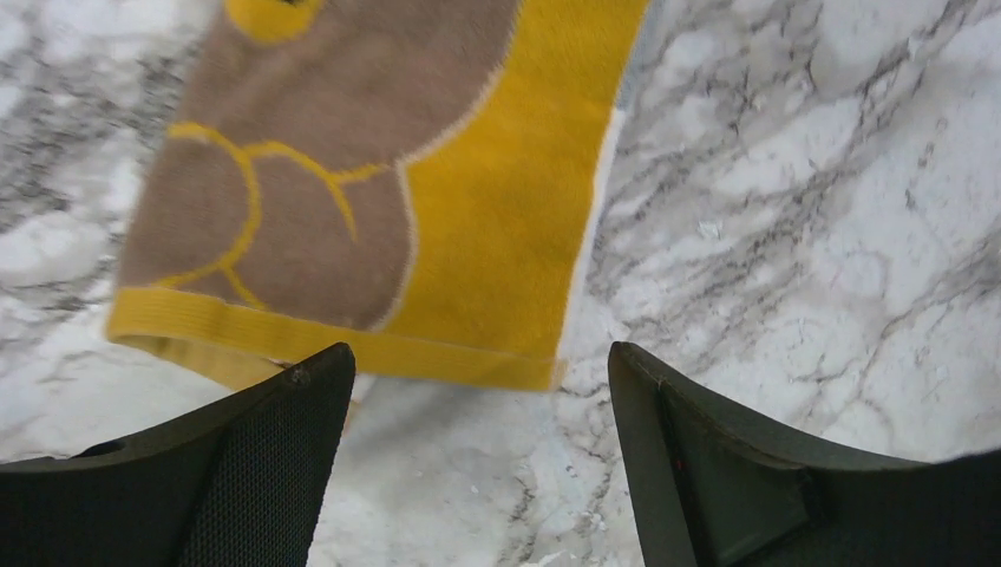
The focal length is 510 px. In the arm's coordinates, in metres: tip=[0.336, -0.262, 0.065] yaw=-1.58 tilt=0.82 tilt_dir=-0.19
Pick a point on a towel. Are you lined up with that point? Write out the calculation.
Towel: pixel (366, 212)
Spot straight below the gripper: (461, 331)
Offset right in the picture ~ -0.034 m
Offset up in the picture ~ 0.045 m
Picture right, in the arm's axes = (cos(yaw), sin(yaw)) = (cos(-1.58), sin(-1.58)) = (-0.009, -1.000)
Picture up, in the arm's axes = (-sin(yaw), cos(yaw)) = (1.000, -0.009)
Move = offset right * picture right + offset up * picture up = -0.034 * (-0.009, -1.000) + 0.045 * (1.000, -0.009) = (0.045, 0.034) m
Goal = tip + move = (0.336, -0.262) + (0.045, 0.034) = (0.381, -0.228) m
Length of the move = sqrt(0.045**2 + 0.034**2) = 0.056 m
Lined up (within 0.02 m)? 0.056 >= 0.02, so no
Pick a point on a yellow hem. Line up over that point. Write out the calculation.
Yellow hem: pixel (220, 337)
Spot straight below the gripper: (461, 331)
Offset right in the picture ~ -0.082 m
Offset up in the picture ~ 0.002 m
Picture right, in the arm's axes = (cos(yaw), sin(yaw)) = (cos(-1.58), sin(-1.58)) = (-0.009, -1.000)
Picture up, in the arm's axes = (-sin(yaw), cos(yaw)) = (1.000, -0.009)
Move = offset right * picture right + offset up * picture up = -0.082 * (-0.009, -1.000) + 0.002 * (1.000, -0.009) = (0.003, 0.082) m
Goal = tip + move = (0.336, -0.262) + (0.003, 0.082) = (0.339, -0.180) m
Length of the move = sqrt(0.003**2 + 0.082**2) = 0.082 m
Lined up before moving (within 0.02 m)? 0.082 >= 0.02, so no
